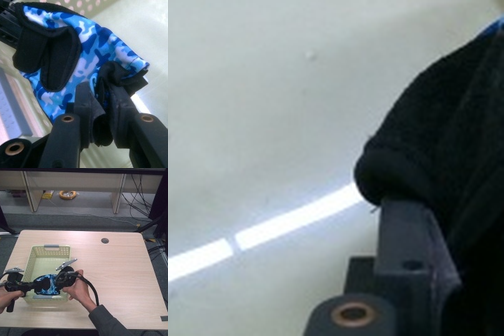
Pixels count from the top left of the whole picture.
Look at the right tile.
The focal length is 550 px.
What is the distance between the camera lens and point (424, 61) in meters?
0.22

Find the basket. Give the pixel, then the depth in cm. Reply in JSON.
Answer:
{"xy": [196, 113], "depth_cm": 19.0}

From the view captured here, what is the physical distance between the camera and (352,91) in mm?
207

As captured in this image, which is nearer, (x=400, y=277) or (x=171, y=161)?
(x=400, y=277)

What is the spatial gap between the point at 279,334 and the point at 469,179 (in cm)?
9.8

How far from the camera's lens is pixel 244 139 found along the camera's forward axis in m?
0.19

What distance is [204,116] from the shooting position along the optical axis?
190 millimetres

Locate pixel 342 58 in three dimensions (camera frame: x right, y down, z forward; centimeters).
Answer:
(0.3, -4.2, 21.2)

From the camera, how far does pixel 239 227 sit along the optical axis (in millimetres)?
176

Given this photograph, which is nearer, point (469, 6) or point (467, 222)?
point (467, 222)

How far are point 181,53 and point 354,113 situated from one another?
0.206 ft

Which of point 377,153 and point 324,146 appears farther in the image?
point 324,146

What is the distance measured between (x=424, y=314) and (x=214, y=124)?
0.13m

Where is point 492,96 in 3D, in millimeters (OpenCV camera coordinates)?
(26, -12, 88)

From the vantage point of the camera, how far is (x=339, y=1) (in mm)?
224

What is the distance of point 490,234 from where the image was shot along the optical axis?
0.08 meters

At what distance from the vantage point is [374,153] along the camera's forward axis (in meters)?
0.10

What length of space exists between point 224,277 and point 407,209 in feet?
0.30
